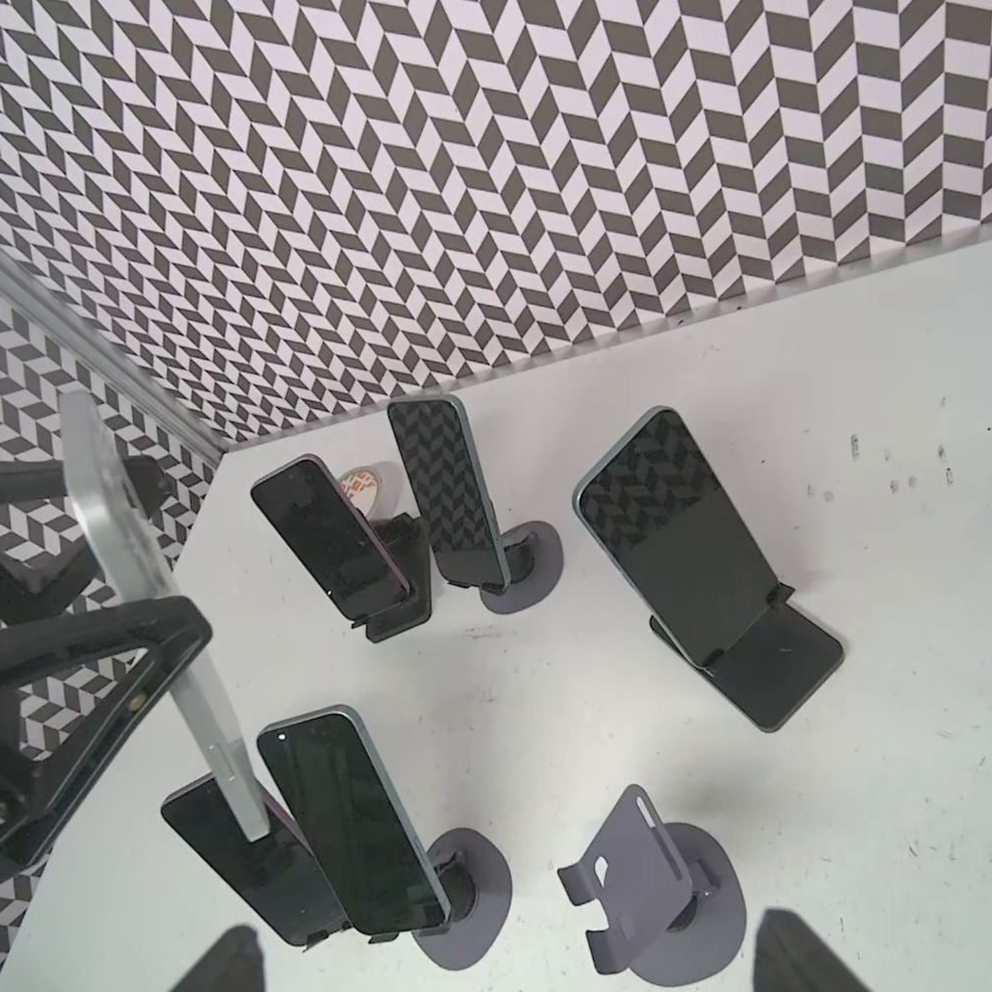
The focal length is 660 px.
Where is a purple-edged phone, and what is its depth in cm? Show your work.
Pixel: (302, 498)
Opposite edges: (278, 469), (385, 608)
Apparent size = √((385 − 278)² + (608 − 469)²) = 175 px
Real size ≈ 14.8 cm
Distance = focal length × real size ÷ apparent size = 660 × 14.8 ÷ 175 = 55.8 cm
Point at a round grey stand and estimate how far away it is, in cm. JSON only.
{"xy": [692, 949], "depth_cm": 37.5}
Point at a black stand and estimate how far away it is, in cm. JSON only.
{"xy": [772, 668], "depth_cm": 41.2}
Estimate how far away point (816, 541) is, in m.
0.45
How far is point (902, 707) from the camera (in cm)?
37.7
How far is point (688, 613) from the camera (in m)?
0.39
